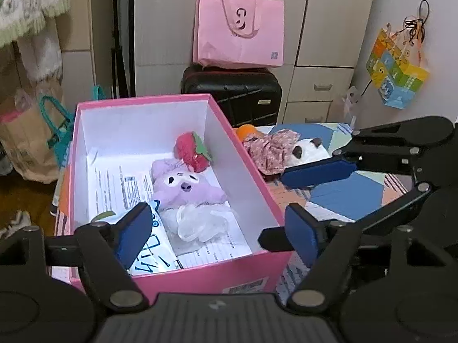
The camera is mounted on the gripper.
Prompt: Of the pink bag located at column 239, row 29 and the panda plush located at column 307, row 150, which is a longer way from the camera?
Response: the pink bag

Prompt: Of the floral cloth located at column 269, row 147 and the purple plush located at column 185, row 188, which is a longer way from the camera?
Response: the floral cloth

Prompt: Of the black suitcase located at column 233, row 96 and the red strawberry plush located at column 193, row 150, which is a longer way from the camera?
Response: the black suitcase

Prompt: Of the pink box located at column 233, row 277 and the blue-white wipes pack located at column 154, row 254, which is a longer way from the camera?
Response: the blue-white wipes pack

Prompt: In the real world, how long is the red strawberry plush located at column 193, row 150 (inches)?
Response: 2.5 in

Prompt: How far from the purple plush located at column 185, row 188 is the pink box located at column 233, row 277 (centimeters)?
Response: 16.4 cm

